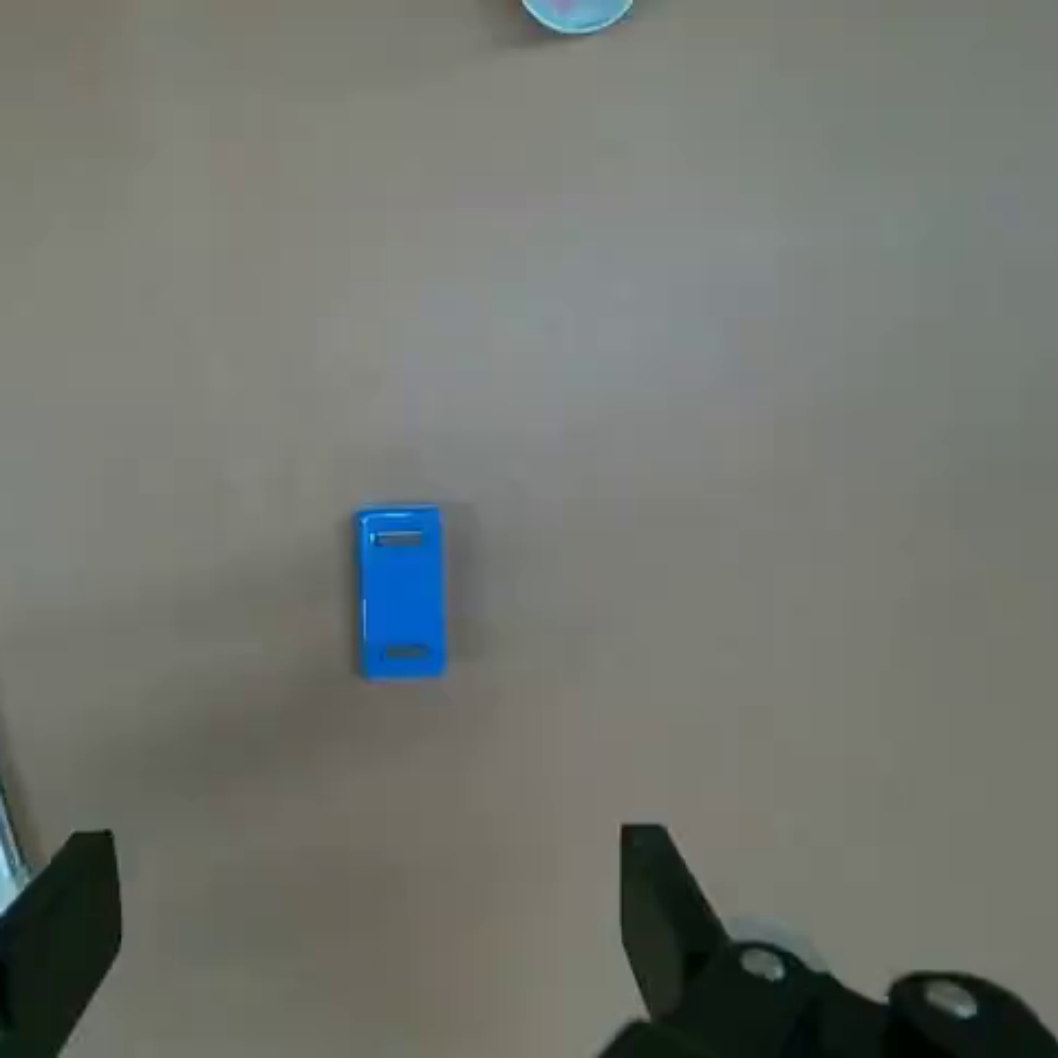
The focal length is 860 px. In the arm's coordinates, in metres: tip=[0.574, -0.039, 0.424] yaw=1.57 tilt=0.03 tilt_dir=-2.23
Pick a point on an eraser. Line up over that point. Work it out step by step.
Eraser: at (402, 589)
Spot straight below the gripper: (428, 561)
Gap right in the picture ≈ -0.016 m
Gap up in the picture ≈ -0.018 m
Picture right, in the arm's axes = (cos(yaw), sin(yaw)) = (cos(1.57), sin(1.57)) = (0.001, 1.000)
Picture up, in the arm's axes = (-sin(yaw), cos(yaw)) = (-1.000, 0.001)
Move = gap right * picture right + gap up * picture up = -0.016 * (0.001, 1.000) + (-0.018) * (-1.000, 0.001) = (0.018, -0.016) m
Goal = tip + move = (0.574, -0.039) + (0.018, -0.016) = (0.592, -0.055) m
Length of the move = sqrt(0.018^2 + (-0.016)^2) = 0.024 m
Lined up before the move (within 0.02 m)? 0.024 >= 0.02, so no
